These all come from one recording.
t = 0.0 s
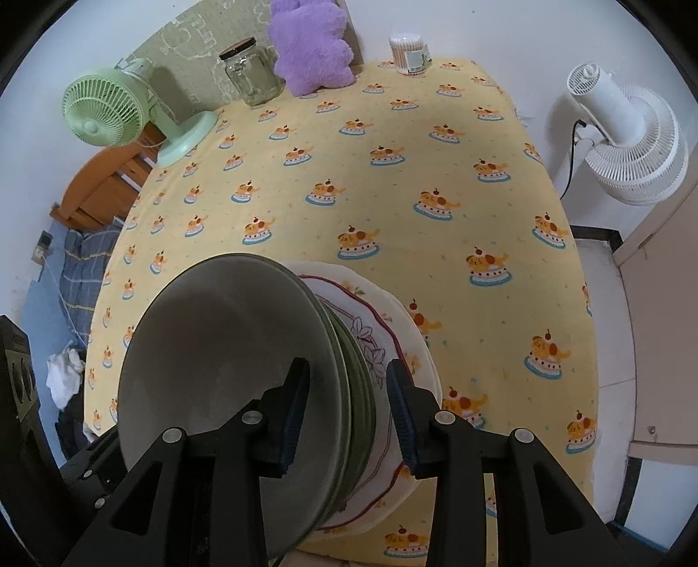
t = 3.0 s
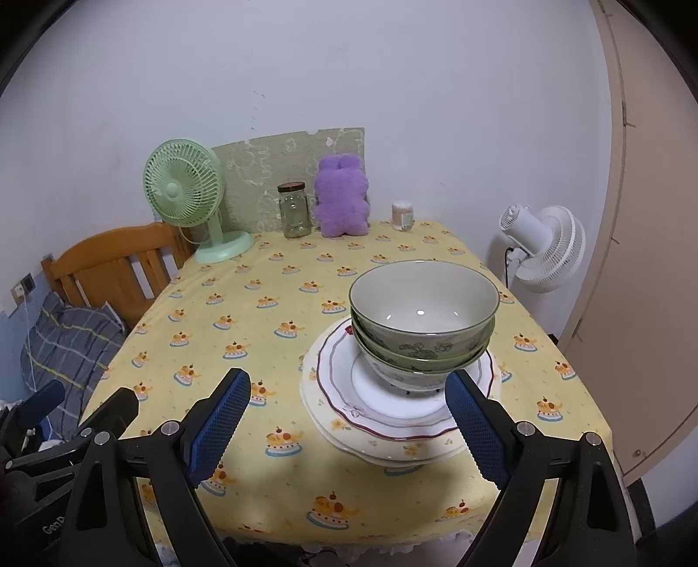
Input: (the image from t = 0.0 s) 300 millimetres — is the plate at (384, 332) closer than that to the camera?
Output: yes
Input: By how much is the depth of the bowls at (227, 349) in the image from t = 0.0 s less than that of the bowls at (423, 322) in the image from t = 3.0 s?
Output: 132 millimetres
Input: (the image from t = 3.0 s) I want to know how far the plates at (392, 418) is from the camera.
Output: roughly 225 millimetres
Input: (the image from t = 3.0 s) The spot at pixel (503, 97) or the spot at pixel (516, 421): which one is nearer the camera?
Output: the spot at pixel (516, 421)
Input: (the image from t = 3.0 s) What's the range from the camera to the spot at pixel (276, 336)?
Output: roughly 373 millimetres
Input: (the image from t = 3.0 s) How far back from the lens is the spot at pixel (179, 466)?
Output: roughly 53 millimetres
